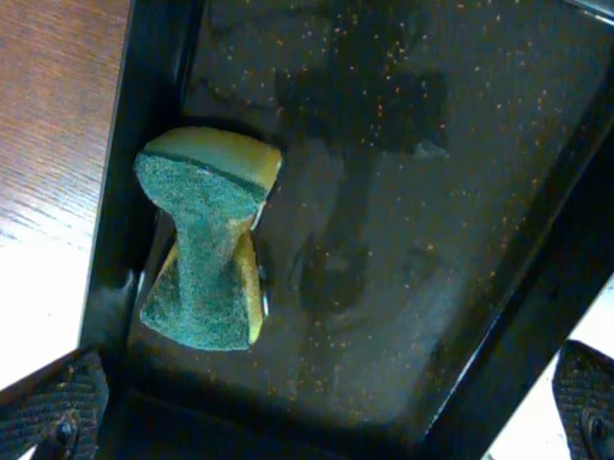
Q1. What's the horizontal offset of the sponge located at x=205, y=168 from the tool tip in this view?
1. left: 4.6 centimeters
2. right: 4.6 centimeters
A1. 1. left: 4.6 centimeters

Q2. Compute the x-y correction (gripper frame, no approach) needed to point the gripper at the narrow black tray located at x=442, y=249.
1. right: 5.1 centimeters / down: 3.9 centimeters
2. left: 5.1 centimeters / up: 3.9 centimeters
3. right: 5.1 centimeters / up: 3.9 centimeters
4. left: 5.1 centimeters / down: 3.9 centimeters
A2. 1. right: 5.1 centimeters / down: 3.9 centimeters

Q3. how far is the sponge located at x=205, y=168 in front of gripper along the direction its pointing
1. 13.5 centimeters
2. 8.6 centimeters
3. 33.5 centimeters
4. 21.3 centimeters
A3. 2. 8.6 centimeters

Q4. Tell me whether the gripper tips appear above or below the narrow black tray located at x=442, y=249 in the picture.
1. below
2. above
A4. 1. below

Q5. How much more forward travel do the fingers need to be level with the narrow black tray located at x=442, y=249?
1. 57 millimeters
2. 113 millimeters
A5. 2. 113 millimeters

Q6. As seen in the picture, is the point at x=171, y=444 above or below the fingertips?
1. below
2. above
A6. 1. below

